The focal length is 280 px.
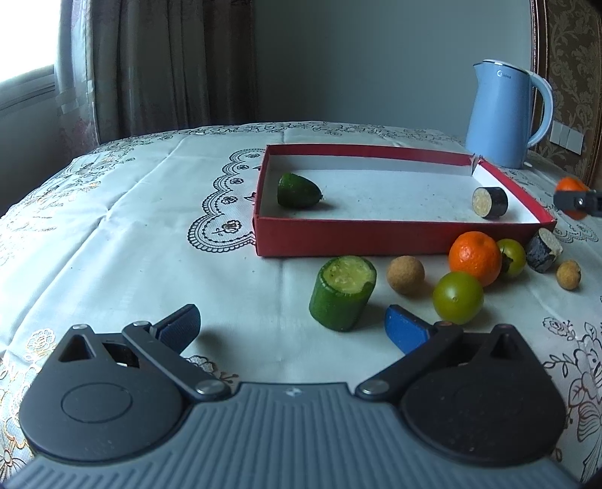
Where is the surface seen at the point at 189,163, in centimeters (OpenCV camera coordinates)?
(-15.7, -11.3, 39.5)

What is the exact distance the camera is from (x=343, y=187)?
1.030 feet

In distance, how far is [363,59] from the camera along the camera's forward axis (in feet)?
3.31

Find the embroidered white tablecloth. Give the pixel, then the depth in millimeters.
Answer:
[132,233], 240 millimeters

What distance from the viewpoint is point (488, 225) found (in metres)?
0.19

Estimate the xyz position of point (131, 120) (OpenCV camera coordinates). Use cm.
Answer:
(-46.5, -33.9, 65.6)

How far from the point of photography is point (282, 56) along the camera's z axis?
110.4 centimetres

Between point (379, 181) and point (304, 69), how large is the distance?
1047 mm

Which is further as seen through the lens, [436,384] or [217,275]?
[217,275]

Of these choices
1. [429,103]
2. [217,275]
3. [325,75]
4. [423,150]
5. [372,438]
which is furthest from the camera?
[325,75]

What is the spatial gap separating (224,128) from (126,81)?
0.37 metres

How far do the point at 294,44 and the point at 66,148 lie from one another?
1.02 meters

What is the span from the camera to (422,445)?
0.04 metres

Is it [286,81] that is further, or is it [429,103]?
[286,81]

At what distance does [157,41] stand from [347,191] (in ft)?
2.69

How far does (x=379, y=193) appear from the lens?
0.30m

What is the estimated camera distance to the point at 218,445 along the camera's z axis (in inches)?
1.64

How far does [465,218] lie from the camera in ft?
0.87
